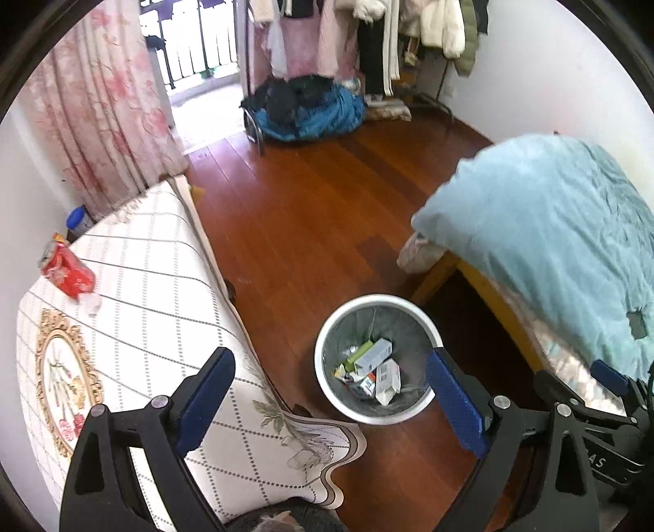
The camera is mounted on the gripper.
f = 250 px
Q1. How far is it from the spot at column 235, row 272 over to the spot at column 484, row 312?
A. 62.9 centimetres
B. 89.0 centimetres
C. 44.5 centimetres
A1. B

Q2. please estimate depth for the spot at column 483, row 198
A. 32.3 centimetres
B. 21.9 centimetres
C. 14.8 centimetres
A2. A

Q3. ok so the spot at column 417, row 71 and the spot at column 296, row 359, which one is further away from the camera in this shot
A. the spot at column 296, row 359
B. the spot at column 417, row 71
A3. B

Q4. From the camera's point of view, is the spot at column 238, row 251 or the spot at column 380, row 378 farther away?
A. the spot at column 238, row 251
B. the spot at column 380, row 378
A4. A

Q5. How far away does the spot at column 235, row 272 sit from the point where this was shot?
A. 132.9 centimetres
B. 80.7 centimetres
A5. B

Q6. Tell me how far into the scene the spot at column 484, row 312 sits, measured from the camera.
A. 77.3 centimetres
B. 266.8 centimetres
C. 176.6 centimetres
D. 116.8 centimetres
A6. A

